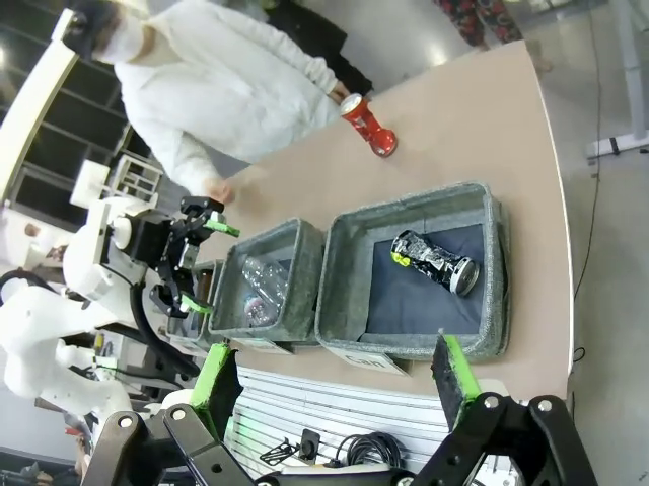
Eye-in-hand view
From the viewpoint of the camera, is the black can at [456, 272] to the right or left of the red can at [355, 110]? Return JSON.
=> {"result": "right"}
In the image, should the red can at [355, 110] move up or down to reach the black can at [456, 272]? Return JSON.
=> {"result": "down"}
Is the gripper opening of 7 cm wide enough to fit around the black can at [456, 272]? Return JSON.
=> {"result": true}
